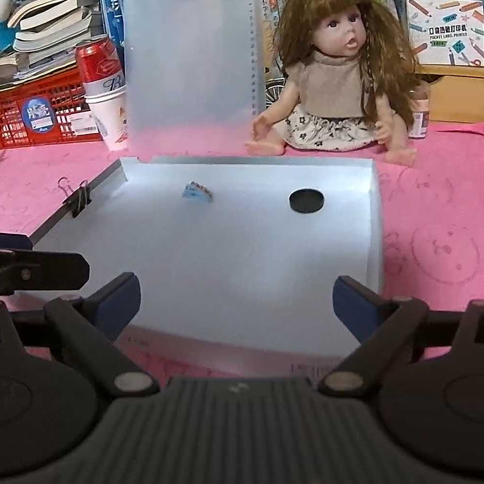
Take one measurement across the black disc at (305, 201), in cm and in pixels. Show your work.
Physical span ≈ 3.3 cm
Edges: (289, 201), (324, 201)
Span in the image = 324 - 289 = 35 px
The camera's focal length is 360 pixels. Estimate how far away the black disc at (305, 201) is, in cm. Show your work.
Distance = focal length * physical span / span in the image = 360 * 3.3 / 35 = 33.9 cm
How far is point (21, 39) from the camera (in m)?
0.552
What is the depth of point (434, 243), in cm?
27.1
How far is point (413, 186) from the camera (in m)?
0.349
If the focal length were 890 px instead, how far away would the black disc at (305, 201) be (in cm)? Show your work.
Distance = focal length * physical span / span in the image = 890 * 3.3 / 35 = 83.9 cm
